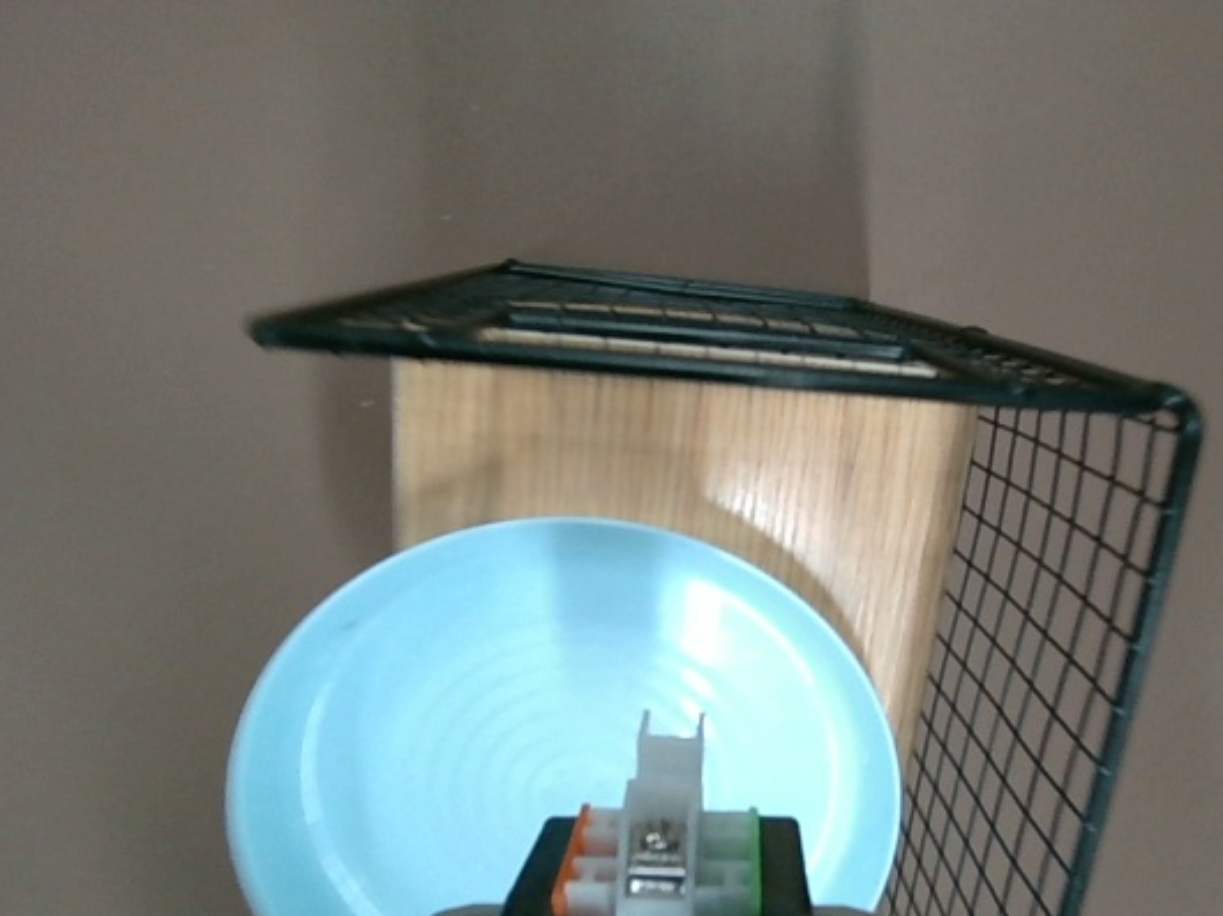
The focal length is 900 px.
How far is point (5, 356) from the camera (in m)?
0.363
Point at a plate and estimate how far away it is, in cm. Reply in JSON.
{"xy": [458, 702], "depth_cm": 25.5}
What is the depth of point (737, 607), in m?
0.245
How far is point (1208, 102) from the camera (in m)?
0.367
